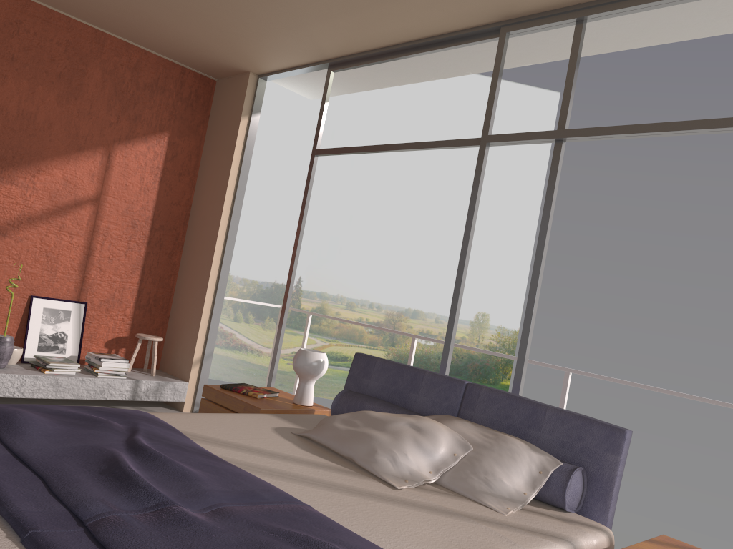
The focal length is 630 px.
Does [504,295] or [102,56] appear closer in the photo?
[102,56]

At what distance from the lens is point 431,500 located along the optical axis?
2399 mm

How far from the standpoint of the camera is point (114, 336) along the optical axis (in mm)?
5775

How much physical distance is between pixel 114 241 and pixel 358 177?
58.0ft

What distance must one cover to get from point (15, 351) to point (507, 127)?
2109cm

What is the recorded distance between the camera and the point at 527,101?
23.6 metres

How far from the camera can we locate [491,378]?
23.2 meters

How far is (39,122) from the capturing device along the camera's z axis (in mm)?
5170

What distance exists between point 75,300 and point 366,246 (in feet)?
57.9

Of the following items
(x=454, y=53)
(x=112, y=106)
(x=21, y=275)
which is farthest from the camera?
(x=112, y=106)

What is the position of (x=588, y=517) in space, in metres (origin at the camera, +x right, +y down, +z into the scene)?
(0.93, 1.02, 2.65)

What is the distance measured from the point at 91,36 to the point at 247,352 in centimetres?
1778

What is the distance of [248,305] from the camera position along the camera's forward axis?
2246cm

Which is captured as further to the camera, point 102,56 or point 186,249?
point 186,249

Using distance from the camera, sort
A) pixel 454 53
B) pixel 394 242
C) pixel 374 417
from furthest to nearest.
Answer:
1. pixel 394 242
2. pixel 454 53
3. pixel 374 417

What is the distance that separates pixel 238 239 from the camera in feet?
73.8

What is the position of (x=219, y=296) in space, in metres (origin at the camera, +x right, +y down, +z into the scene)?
(-1.34, 0.20, 5.80)

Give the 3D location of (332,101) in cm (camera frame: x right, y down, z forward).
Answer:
(-123, -625, 2296)

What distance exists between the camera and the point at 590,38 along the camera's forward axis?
4.01m

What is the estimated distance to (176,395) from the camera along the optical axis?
5.62 meters

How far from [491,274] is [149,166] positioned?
18695 millimetres

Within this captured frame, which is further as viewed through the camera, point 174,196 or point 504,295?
point 504,295

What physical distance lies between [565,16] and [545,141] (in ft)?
2.40
